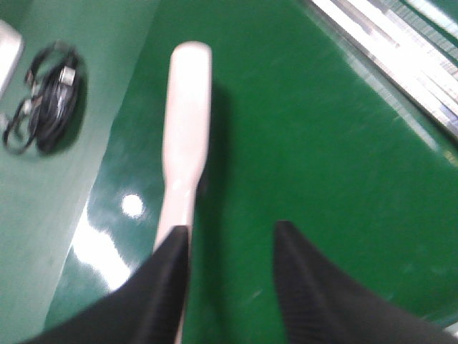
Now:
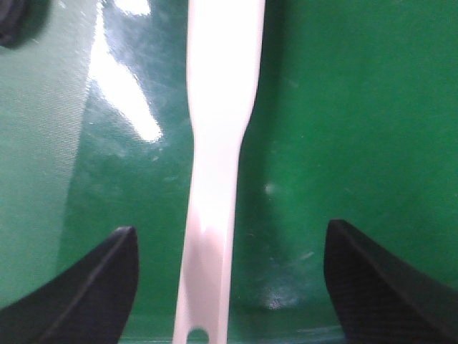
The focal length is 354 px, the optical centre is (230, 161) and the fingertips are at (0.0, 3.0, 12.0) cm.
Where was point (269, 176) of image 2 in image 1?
[224, 232]
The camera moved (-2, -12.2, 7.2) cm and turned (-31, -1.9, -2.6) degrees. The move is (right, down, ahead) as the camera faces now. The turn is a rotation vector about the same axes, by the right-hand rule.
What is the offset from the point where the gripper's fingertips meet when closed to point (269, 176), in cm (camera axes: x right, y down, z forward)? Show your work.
Match in image 1: (224, 232)
Lens distortion: small
Corrected for the turn = (224, 232) rotated by (31, 1.9, 2.6) degrees = (237, 35)
Parallax in y = 35 - 176 = -141 px
Pixels from centre = 35 - 161 = -126 px
Depth = (focal length * move down - pixels from centre * move ahead) / parallax = (354 * (-12.2) - (-126) * 7.2) / (-141) = (-4318.8 - (-907.2)) / (-141) = -3411.6 / (-141) = 24.2 cm
Right of the camera = (x - centre x) * depth / focal length = (269 - 230) * 24.2 / 354 = 2.7 cm
Down from the camera = (y - centre y) * depth / focal length = (176 - 161) * 24.2 / 354 = 1.0 cm
Offset = (right, down, depth) - fingertips = (2.7, 1.0, 24.2) - (0.0, 3.0, 12.0) = (2.7, -2.0, 12.2) cm
Is that point where the fingertips would close? no
